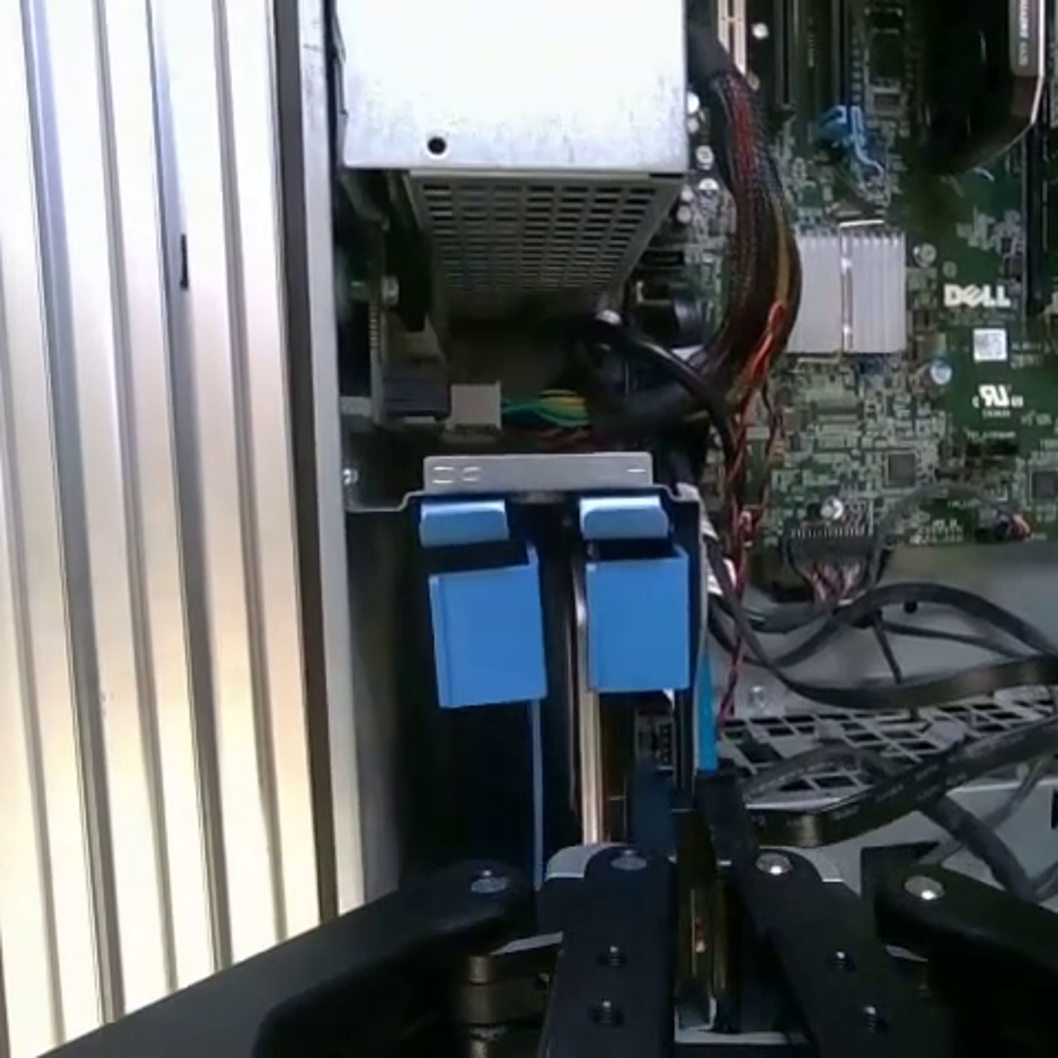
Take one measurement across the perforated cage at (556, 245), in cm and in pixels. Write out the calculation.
Actual size ≈ 5.0 cm
Edges: (431, 243), (643, 247)
Size in the image = √((643 − 431)² + (247 − 243)²) = 212 px
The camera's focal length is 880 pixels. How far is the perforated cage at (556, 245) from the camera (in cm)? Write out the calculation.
Depth = focal length × actual size ÷ size in the image = 880 × 5.0 ÷ 212 = 20.8 cm
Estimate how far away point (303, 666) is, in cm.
31.4
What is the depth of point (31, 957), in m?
0.30
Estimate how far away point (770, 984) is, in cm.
9.1
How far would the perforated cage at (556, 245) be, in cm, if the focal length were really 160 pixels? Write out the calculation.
Depth = focal length × actual size ÷ size in the image = 160 × 5.0 ÷ 212 = 3.8 cm
